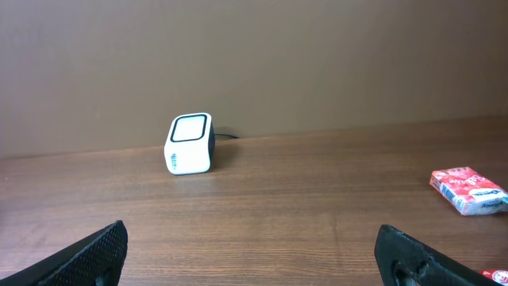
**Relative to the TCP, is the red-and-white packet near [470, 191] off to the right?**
yes

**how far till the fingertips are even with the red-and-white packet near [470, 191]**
205 millimetres

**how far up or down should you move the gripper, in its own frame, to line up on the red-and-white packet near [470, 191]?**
down: 124 millimetres

